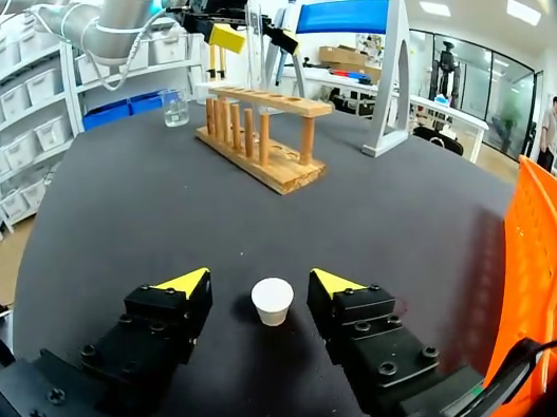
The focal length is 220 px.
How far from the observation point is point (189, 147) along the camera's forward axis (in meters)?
0.332

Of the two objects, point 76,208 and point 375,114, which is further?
point 375,114

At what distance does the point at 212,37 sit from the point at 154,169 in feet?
0.625

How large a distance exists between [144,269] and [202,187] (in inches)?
4.71

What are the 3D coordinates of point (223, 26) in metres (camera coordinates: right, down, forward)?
(-0.054, -0.190, 0.172)

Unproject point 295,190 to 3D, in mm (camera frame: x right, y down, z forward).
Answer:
(18, -19, 235)

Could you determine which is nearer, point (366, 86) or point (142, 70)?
point (142, 70)

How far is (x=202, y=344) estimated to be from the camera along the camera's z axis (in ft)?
0.347

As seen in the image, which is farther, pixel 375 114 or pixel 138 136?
pixel 138 136

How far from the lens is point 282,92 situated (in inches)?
107.58

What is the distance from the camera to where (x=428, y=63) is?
3.674 m

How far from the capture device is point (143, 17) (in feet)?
0.727

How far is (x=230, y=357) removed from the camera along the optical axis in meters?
0.102

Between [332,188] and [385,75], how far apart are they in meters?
0.200

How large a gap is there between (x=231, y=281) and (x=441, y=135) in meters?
1.257

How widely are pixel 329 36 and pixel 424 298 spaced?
4.008 m

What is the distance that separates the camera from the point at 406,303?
0.126m

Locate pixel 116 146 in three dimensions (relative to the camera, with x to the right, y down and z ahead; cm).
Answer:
(-32.7, -12.2, 35.3)

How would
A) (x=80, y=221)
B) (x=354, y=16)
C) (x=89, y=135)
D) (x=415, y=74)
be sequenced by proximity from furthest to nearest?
(x=415, y=74)
(x=89, y=135)
(x=354, y=16)
(x=80, y=221)

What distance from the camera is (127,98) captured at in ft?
5.461

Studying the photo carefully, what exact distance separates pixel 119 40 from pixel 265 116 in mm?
322

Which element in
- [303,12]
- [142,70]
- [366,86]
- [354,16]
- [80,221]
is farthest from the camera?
[366,86]

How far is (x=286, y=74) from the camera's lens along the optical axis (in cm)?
220.7
